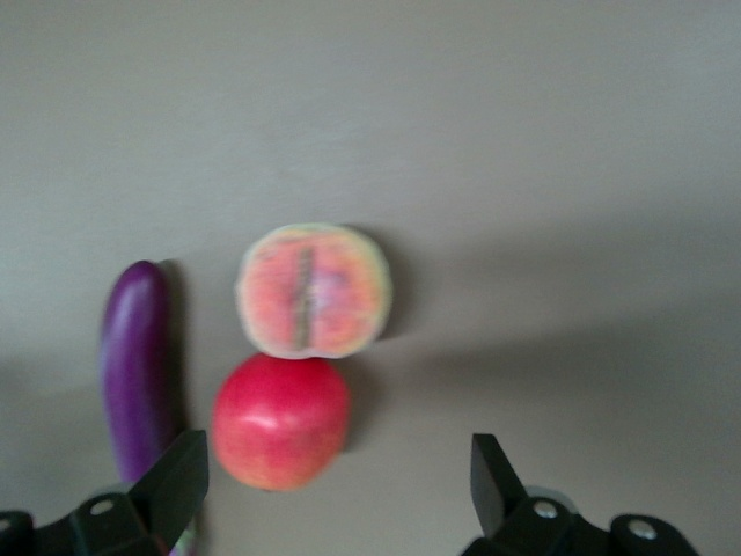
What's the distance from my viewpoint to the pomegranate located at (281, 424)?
About 0.228 m.
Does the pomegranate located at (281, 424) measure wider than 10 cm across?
No
